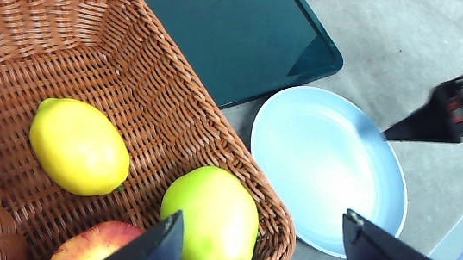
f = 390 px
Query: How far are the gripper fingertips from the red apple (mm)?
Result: 149 millimetres
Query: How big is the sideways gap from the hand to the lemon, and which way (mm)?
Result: 126 millimetres to the left
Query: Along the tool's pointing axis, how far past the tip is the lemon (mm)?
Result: 141 millimetres
